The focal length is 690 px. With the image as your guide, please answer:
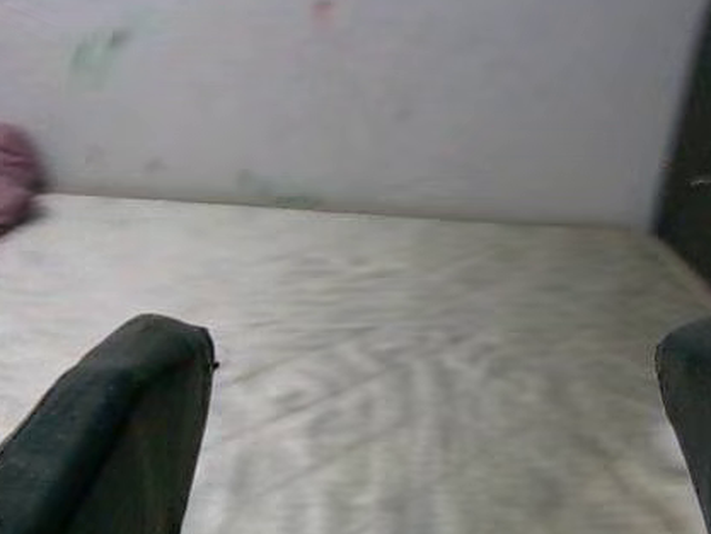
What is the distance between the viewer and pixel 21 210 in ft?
4.175

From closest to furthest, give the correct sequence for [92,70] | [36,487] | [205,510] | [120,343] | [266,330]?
[36,487] → [120,343] → [205,510] → [266,330] → [92,70]

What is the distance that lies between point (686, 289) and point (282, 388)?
2.413 ft

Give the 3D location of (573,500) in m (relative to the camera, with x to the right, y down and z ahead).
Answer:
(0.223, 0.239, 0.691)

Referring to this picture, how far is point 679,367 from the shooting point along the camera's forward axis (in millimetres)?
96

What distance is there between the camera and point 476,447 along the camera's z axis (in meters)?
0.758

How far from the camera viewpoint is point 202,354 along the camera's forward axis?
0.097 m

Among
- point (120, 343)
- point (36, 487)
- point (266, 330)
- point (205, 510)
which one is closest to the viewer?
point (36, 487)

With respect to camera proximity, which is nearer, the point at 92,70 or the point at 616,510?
the point at 616,510

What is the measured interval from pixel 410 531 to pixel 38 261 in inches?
30.80

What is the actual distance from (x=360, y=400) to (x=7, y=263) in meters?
0.645

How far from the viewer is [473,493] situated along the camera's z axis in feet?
2.274

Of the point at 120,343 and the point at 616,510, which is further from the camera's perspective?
the point at 616,510

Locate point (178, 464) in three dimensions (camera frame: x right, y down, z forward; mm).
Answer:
(-23, 25, 89)

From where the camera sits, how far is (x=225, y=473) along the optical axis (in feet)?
2.304

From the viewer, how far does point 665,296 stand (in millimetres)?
1132

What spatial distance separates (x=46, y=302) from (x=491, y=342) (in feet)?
2.082

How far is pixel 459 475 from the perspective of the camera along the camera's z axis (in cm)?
71.9

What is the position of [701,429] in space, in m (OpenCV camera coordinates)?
(0.046, 0.022, 0.090)

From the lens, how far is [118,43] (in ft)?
4.395

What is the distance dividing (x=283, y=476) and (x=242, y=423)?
3.83 inches

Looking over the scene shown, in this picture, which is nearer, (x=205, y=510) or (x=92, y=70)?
(x=205, y=510)

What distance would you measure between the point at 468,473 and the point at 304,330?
341 mm
